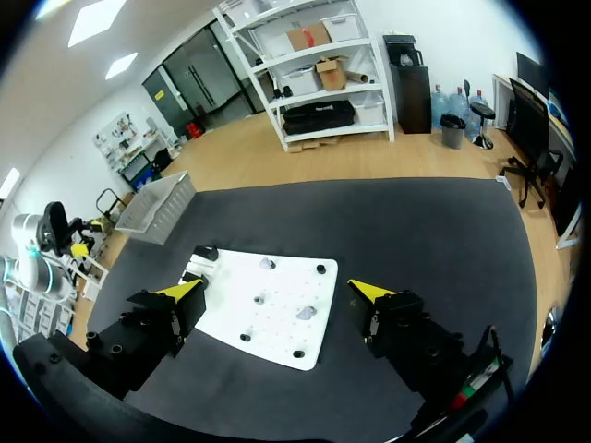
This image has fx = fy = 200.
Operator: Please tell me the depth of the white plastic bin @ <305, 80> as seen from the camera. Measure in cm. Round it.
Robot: around 139 centimeters
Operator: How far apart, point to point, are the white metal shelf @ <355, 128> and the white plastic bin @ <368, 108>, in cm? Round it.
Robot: around 25 centimeters
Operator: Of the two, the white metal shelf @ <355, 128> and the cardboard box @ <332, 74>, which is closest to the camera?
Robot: the cardboard box
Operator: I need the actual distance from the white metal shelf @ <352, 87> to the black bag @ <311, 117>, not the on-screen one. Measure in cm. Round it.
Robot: around 57 centimeters
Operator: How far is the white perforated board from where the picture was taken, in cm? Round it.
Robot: around 25 centimeters
